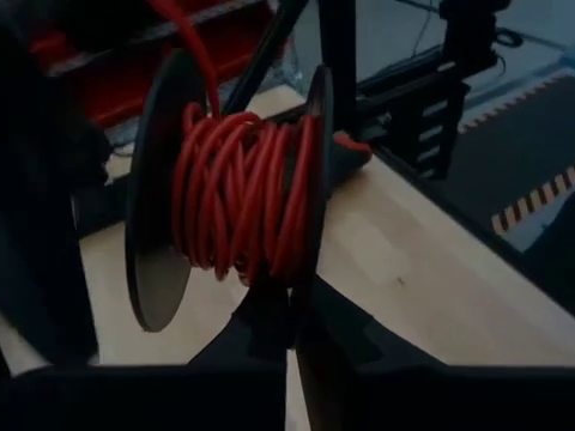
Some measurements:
Operator: What's the distance to the spot at pixel (504, 289) from the camera position, in millimeters? No need to be exact. Return JSON.
Robot: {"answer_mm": 360}
Operator: Depth of the black spool located at (155, 228) from the viewer, in millimeters? No need to be exact. Return JSON.
Robot: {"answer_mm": 100}
Operator: How far does the camera sit from the spot at pixel (221, 77), in millimeters? No need to be exact. Return JSON.
Robot: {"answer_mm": 1769}
